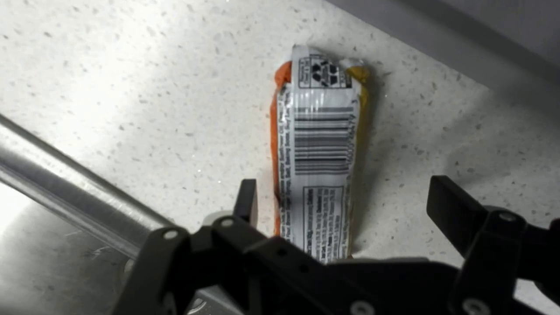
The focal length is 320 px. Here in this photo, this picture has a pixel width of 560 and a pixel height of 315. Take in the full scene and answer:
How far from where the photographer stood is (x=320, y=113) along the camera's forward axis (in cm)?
13.4

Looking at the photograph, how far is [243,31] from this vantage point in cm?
14.6

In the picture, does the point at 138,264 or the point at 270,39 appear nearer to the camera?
the point at 138,264

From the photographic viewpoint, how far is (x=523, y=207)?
175 mm

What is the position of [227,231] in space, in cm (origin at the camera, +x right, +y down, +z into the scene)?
(-1.9, 2.6, 10.7)

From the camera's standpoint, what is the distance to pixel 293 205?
0.15 metres

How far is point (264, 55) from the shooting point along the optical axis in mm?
150

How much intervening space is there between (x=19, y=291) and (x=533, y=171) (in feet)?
1.96

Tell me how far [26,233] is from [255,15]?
1.397ft

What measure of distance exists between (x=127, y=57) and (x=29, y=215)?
34.0 centimetres

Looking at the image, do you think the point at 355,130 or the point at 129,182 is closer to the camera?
the point at 355,130

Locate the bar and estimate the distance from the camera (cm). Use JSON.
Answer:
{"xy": [323, 144], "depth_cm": 14.0}

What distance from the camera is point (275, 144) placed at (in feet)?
0.48

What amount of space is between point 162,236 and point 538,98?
0.508ft

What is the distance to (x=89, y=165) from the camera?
0.19 metres

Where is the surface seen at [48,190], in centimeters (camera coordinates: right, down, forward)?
(-14.5, 2.3, 19.8)

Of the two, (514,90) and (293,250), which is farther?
(514,90)

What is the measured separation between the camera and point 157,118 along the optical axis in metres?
0.17
